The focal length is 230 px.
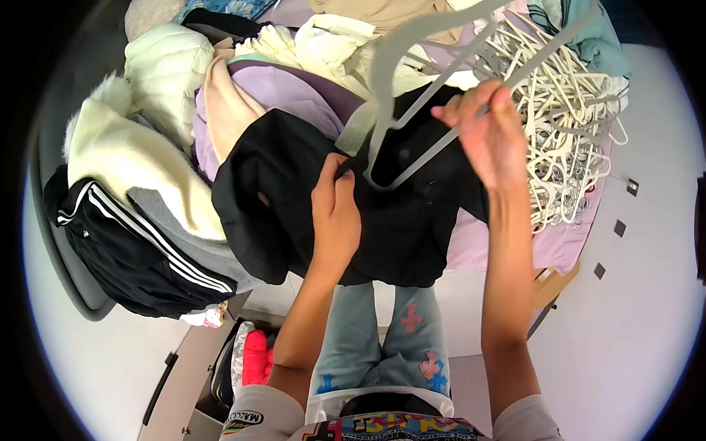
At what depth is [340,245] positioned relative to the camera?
0.24 m

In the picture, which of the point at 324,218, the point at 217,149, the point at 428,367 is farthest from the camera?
the point at 428,367

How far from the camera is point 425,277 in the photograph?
591 mm

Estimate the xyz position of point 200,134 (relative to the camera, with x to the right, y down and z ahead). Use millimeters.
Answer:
(-334, -188, 333)

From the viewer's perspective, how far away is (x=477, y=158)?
0.23 m

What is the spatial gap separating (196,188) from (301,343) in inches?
13.85

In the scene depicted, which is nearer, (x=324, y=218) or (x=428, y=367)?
(x=324, y=218)

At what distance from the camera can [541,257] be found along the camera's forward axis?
72.4 cm

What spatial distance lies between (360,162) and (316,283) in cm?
15.2

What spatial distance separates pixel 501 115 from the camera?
0.564 ft

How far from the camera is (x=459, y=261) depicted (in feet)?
2.53

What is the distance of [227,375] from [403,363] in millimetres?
1549

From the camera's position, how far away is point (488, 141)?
213mm

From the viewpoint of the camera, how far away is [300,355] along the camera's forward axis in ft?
0.99

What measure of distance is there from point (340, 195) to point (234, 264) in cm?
45.0

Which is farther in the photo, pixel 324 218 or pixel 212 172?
pixel 212 172

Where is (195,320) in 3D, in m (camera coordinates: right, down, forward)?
(-0.974, 0.521, 0.923)

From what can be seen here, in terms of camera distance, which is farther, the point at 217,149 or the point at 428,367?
the point at 428,367

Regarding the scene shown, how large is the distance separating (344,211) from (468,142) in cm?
16.3

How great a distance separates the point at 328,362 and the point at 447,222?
479 millimetres

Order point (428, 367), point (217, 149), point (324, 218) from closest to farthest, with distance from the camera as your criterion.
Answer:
point (324, 218)
point (217, 149)
point (428, 367)

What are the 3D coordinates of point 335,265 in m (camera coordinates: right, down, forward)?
(-0.036, 0.042, 0.255)

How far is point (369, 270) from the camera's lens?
1.969ft
